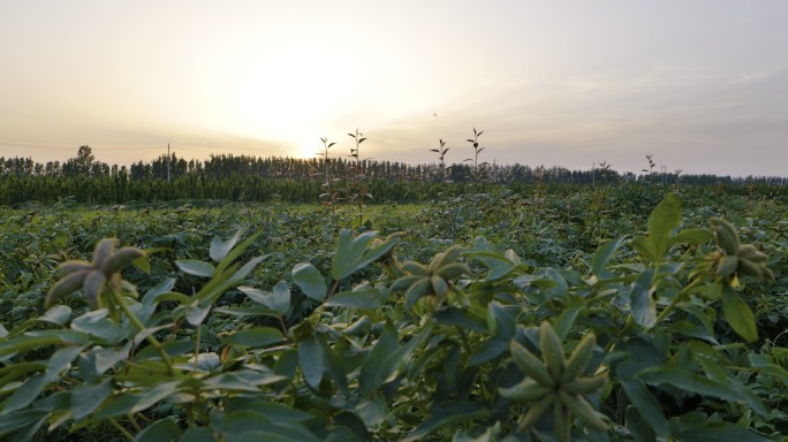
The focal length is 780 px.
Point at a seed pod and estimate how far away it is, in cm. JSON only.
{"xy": [551, 350], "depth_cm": 46.9}
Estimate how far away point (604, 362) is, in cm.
54.6
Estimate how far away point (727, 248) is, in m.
0.52
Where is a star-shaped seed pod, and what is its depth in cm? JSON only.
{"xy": [93, 273], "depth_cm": 48.1}
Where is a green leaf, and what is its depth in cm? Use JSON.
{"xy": [696, 385], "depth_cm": 51.8}
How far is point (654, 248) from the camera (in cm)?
59.2
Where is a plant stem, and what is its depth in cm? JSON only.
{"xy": [142, 329], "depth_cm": 51.2}
